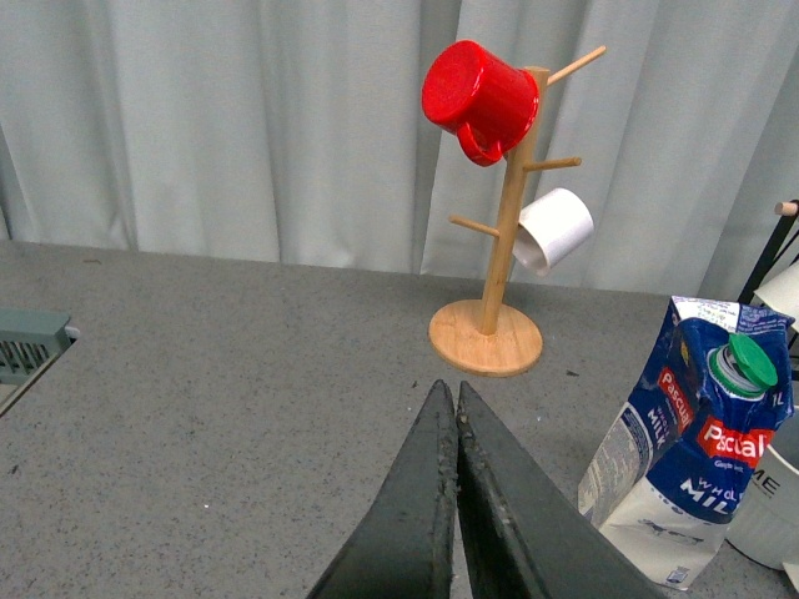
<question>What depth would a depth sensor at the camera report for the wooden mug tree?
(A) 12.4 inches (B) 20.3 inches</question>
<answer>(B) 20.3 inches</answer>
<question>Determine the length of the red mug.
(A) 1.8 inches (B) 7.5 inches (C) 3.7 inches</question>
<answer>(C) 3.7 inches</answer>
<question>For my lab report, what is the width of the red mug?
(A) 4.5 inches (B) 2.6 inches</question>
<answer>(B) 2.6 inches</answer>
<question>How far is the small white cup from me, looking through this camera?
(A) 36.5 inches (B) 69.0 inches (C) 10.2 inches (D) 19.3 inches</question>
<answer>(D) 19.3 inches</answer>
